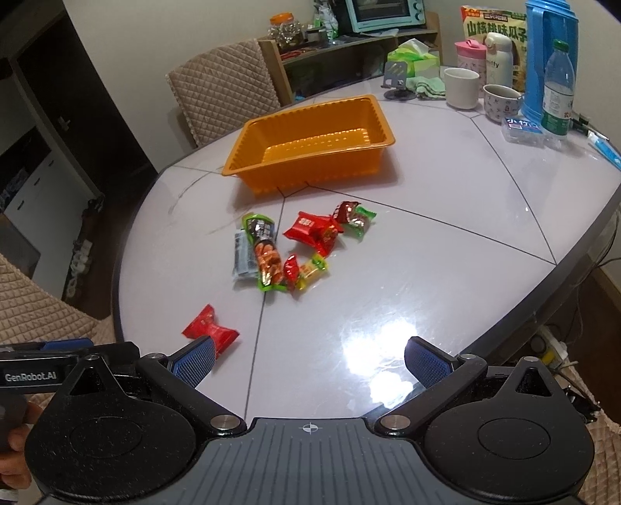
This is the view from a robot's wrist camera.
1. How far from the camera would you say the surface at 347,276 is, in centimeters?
34.9 centimeters.
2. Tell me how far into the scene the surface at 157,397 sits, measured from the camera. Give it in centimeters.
7.1 centimeters.
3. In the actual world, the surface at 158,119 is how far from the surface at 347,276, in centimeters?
145.7 centimeters.
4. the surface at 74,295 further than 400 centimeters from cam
No.
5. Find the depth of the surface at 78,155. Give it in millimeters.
2175 millimeters.
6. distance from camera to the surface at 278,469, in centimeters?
4.4 centimeters.
